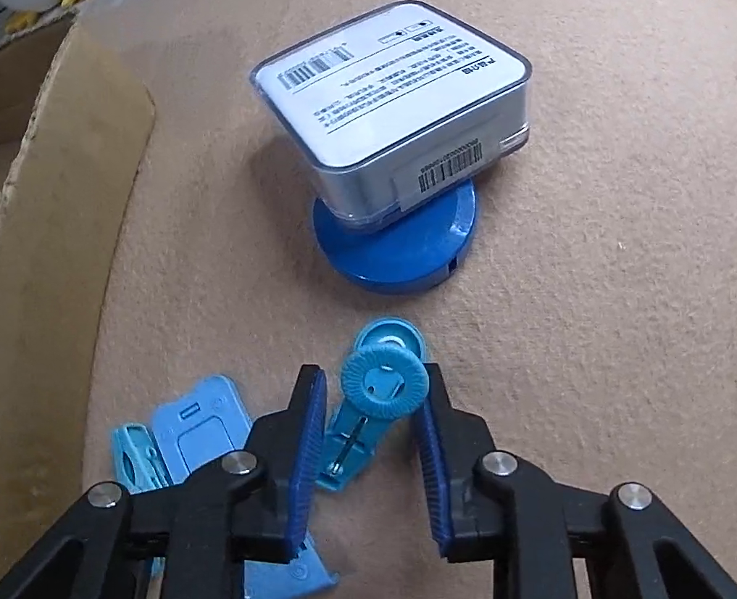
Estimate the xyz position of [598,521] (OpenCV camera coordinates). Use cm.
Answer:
(4.1, 4.1, 6.6)

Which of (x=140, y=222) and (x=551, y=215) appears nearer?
(x=551, y=215)

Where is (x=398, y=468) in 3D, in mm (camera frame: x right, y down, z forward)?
(9, 50, 124)

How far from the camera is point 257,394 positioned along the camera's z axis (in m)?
0.14

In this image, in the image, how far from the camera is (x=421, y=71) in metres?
0.11

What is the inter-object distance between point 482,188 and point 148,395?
0.446 ft

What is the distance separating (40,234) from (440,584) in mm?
164

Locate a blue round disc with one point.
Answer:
(403, 246)

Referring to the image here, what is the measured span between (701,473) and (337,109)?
155 mm

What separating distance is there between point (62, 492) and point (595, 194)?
216mm

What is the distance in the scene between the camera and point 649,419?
0.11 m

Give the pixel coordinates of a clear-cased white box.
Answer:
(396,101)

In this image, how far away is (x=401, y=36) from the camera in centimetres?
12.3

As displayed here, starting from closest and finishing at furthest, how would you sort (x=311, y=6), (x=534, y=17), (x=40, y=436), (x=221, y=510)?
1. (x=221, y=510)
2. (x=40, y=436)
3. (x=534, y=17)
4. (x=311, y=6)

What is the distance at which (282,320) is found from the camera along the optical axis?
141mm

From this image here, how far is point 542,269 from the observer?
0.421ft

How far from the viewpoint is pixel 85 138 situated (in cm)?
13.0

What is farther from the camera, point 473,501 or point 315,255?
point 315,255

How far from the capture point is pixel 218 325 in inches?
5.73

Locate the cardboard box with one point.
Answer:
(26, 267)
